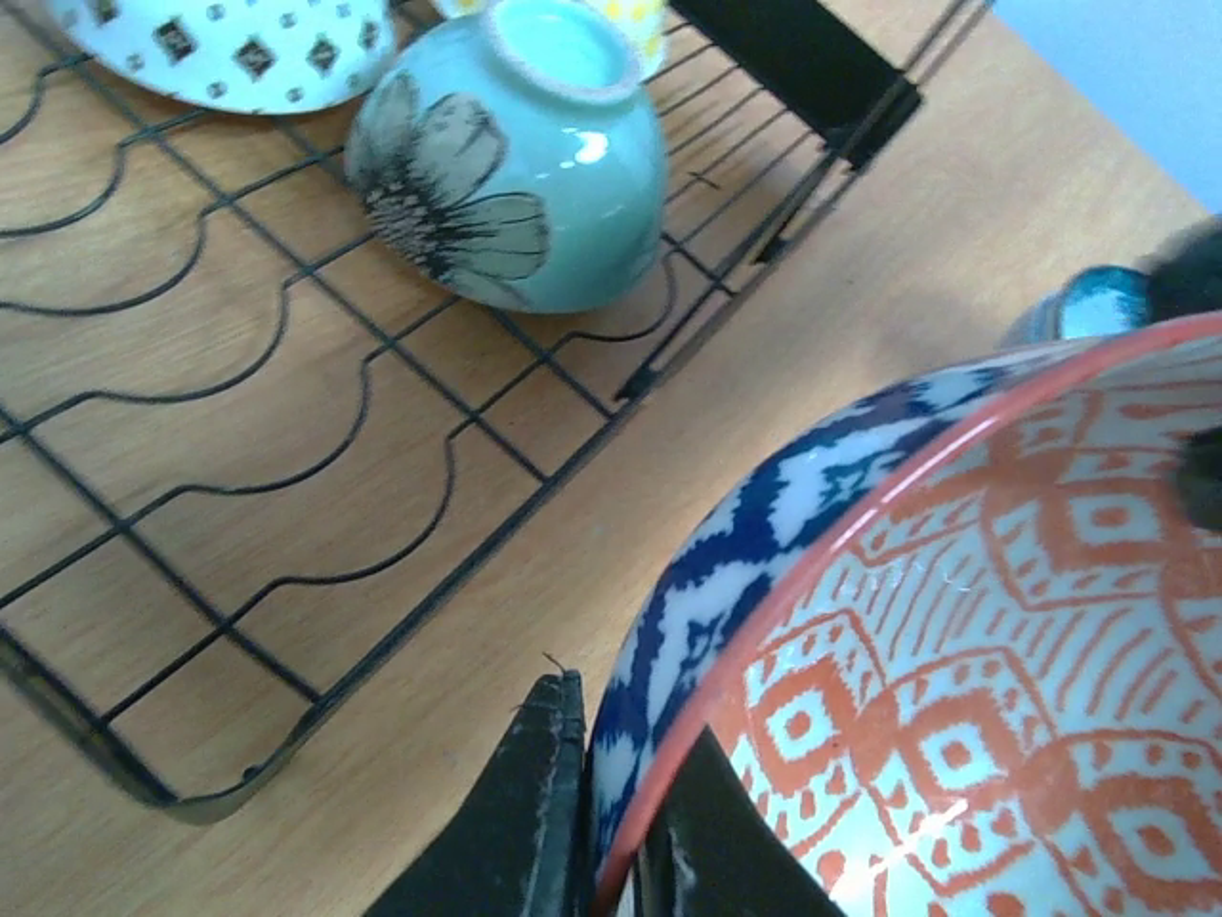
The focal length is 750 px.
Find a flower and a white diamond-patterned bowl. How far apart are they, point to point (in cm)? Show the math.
Flower: at (417, 170), depth ≈ 23.3 cm
White diamond-patterned bowl: at (231, 56), depth ≈ 23.8 cm
Difference in the image plane ≈ 7.2 cm
Depth difference = 23.8 - 23.3 = 0.5 cm
Distance = √(difference in the image plane² + depth difference²) = √(7.2² + 0.5²) = 7.2 cm
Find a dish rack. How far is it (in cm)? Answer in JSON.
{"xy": [134, 478], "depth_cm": 21.0}
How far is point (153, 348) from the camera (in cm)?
23.0
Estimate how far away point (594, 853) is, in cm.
6.6
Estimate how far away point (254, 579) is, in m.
0.21
